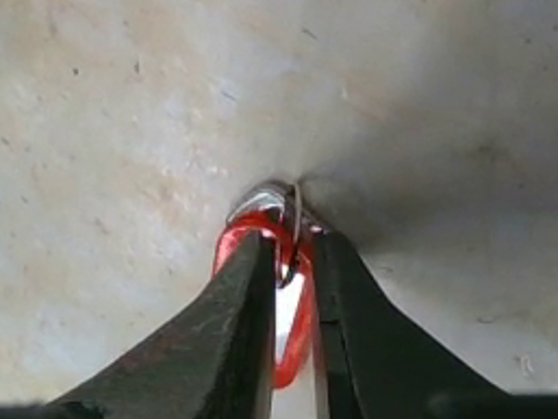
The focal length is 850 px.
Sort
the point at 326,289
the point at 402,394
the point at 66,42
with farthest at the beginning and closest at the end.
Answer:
the point at 66,42, the point at 326,289, the point at 402,394

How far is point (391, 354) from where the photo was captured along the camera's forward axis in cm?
9.0

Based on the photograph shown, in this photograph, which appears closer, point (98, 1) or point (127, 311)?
point (98, 1)

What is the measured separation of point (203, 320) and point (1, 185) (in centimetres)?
11.7

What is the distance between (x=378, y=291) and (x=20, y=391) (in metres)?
0.185

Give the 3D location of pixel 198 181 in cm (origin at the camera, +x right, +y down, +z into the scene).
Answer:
(-1.5, -0.6, 16.4)

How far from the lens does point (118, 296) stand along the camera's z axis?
0.204 metres

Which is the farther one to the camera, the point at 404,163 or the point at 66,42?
the point at 66,42

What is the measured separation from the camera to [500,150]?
0.124 metres

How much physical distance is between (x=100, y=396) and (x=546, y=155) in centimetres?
7.2

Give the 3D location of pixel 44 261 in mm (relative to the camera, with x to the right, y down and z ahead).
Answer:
(-57, 12, 213)

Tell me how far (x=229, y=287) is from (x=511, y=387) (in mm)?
65

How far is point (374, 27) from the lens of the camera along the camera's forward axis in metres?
0.122

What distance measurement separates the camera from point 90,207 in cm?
18.9

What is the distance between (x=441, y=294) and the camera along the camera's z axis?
0.148 m

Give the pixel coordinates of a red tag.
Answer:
[305, 309]

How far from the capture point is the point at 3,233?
0.708 ft

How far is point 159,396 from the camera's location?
3.14 inches
